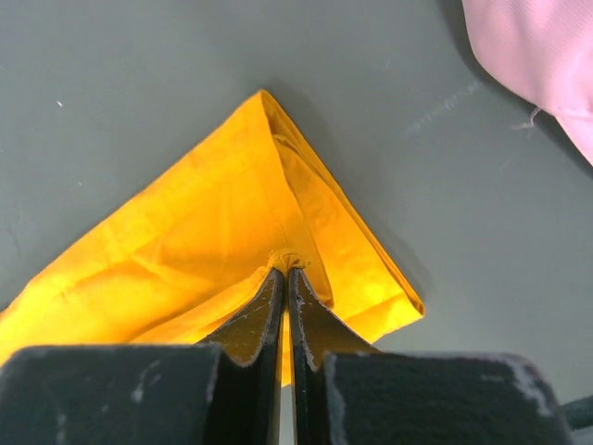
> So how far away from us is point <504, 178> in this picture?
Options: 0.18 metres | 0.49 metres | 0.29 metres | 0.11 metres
0.18 metres
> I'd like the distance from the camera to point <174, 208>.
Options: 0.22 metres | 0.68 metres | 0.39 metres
0.22 metres
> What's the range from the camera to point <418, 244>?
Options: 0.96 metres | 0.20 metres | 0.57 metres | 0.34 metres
0.20 metres
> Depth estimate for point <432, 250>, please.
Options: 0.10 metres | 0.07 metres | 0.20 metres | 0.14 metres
0.20 metres
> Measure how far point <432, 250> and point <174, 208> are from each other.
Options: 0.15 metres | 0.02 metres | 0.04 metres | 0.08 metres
0.15 metres
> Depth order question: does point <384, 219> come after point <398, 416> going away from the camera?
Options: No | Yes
Yes
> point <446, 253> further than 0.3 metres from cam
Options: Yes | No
No
